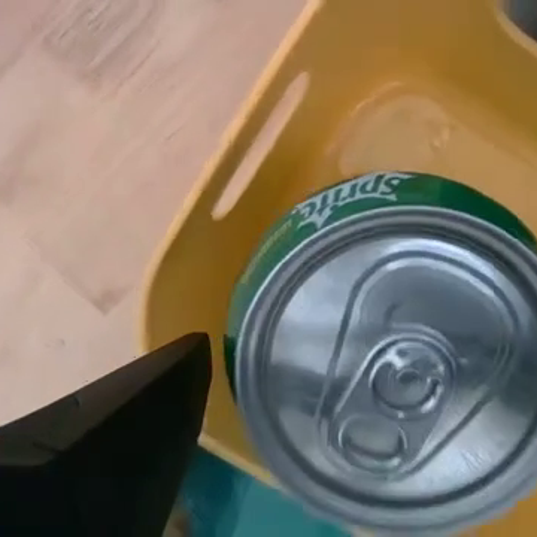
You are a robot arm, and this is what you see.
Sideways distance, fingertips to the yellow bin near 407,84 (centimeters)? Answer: 2 cm right
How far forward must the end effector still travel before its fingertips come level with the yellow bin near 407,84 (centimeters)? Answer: 10 cm
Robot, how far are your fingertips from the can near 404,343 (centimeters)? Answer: 3 cm
